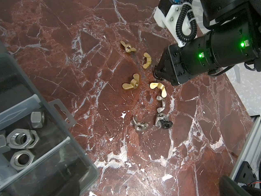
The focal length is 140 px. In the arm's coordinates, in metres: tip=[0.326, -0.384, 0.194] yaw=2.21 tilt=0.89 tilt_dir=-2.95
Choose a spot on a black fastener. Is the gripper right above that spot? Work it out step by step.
Black fastener: pixel (167, 125)
Where the gripper would land: (101, 165)
Error right in the picture ≈ 0.137 m
Error up in the picture ≈ 0.077 m
Picture right, in the arm's axes = (cos(yaw), sin(yaw)) = (cos(2.21), sin(2.21)) = (-0.597, 0.803)
Picture up, in the arm's axes = (-sin(yaw), cos(yaw)) = (-0.803, -0.597)
Move = error right × picture right + error up × picture up = 0.137 × (-0.597, 0.803) + 0.077 × (-0.803, -0.597) = (-0.144, 0.064) m
Target = tip + move = (0.326, -0.384) + (-0.144, 0.064) = (0.182, -0.320) m
Length of the move = √((-0.144)² + 0.064²) = 0.158 m
Lined up (within 0.02 m)? 0.158 ≥ 0.02, so no
